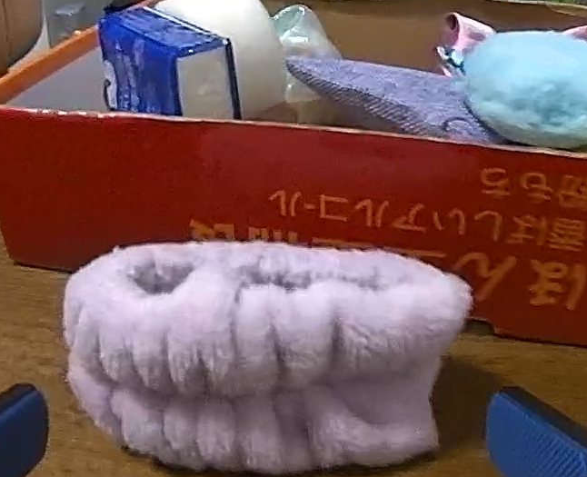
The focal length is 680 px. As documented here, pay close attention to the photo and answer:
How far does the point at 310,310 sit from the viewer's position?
0.15 metres

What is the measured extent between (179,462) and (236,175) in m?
0.09

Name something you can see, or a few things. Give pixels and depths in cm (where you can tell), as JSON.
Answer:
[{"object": "blue tissue pack", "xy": [159, 72], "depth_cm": 21.9}, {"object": "white roll", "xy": [241, 31]}, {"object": "purple cloth", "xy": [386, 99], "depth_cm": 28.7}, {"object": "fluffy lilac headband", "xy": [263, 358], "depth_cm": 15.2}, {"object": "red cardboard box", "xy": [390, 201], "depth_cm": 20.3}, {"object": "light blue plush", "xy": [568, 104], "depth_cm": 21.9}]

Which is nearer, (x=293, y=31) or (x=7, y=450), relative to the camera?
(x=7, y=450)

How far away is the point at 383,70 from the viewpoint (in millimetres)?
306

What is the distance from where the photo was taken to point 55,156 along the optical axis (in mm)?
226

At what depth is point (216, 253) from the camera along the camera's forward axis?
0.18 m

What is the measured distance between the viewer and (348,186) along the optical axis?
204 millimetres

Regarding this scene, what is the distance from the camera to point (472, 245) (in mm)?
204

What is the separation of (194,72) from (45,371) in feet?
0.36

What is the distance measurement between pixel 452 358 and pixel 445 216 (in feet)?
0.16

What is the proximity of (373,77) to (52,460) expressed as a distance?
0.690 feet

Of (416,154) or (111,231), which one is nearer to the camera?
(416,154)

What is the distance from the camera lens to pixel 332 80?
30.0cm

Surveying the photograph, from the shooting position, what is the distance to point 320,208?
0.691 ft

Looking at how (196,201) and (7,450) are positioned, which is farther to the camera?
(196,201)

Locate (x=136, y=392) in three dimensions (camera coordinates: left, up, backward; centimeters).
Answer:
(4.0, -3.9, -16.6)

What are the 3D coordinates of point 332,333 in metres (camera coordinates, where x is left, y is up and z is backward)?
(-0.009, -0.022, -0.155)
